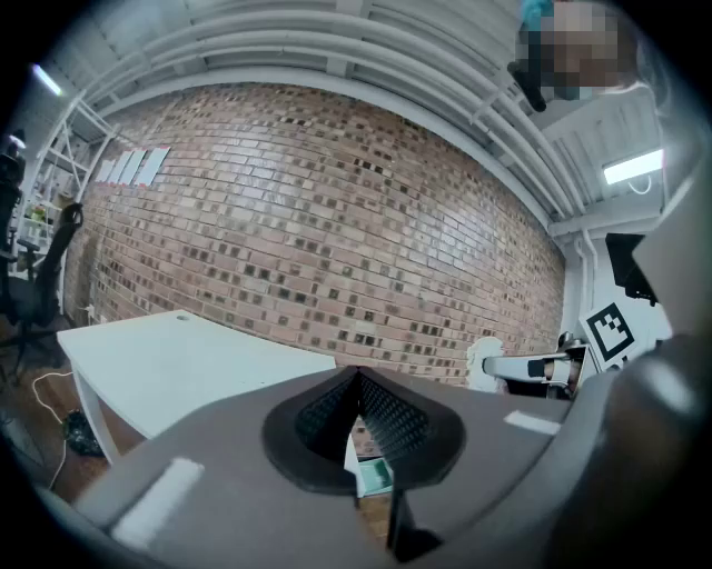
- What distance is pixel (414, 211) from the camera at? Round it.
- 88 centimeters
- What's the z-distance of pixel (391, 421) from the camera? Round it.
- 7 centimeters
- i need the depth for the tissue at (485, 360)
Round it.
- 18 centimeters
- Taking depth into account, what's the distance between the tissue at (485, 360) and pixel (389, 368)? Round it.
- 74 centimeters
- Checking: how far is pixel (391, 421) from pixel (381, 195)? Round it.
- 96 centimeters
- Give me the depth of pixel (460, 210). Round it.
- 97 centimeters
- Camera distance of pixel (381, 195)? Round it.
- 84 centimeters
